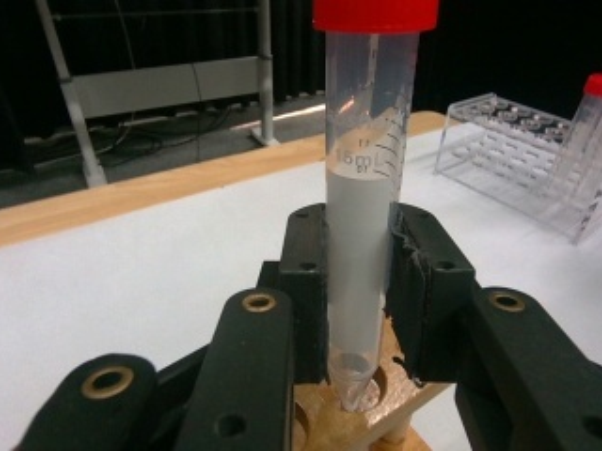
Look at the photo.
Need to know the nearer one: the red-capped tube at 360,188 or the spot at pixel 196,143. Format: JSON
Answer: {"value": "red-capped tube at 360,188"}
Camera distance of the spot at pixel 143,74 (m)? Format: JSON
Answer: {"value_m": 1.545}
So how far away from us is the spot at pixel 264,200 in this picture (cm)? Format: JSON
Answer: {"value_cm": 38.1}
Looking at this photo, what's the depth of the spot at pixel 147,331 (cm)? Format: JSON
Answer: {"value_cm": 25.5}
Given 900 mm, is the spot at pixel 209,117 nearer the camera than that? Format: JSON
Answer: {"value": false}
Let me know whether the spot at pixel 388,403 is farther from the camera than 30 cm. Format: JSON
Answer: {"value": false}
